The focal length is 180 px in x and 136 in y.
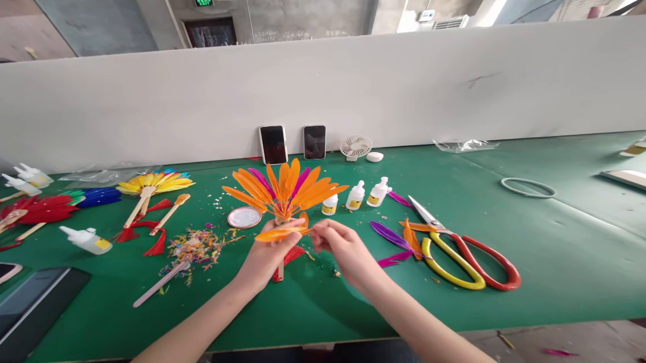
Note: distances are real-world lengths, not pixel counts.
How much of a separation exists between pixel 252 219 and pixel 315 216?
140 millimetres

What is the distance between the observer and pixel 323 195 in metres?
0.29

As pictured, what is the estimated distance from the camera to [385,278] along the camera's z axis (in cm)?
23.0

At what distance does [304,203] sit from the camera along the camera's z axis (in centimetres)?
28.6

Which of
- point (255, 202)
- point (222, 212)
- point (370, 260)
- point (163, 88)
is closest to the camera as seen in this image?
point (370, 260)

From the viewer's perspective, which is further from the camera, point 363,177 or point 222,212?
point 363,177

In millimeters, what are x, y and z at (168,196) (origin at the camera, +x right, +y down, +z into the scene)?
(-427, 55, 434)

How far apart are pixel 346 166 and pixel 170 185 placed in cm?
55.0

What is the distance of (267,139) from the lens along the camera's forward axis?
2.602 ft

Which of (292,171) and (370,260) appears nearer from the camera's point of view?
(370,260)

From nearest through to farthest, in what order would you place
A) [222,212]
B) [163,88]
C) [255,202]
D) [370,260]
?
[370,260] < [255,202] < [222,212] < [163,88]

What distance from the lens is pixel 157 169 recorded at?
0.54m

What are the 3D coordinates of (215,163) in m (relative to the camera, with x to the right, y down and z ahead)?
(-0.402, -0.092, 0.625)

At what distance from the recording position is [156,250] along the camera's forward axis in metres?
0.30

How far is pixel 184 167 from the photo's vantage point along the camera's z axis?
56.5cm

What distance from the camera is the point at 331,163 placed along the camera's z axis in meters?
0.66

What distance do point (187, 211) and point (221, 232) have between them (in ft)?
0.46

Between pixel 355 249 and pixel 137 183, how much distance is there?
0.61m

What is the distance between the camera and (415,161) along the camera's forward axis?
2.315 ft

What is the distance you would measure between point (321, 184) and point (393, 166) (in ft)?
1.46

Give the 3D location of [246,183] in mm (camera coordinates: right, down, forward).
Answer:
(-112, 5, 256)

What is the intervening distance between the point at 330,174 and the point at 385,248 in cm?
30.4

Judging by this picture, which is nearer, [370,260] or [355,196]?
[370,260]
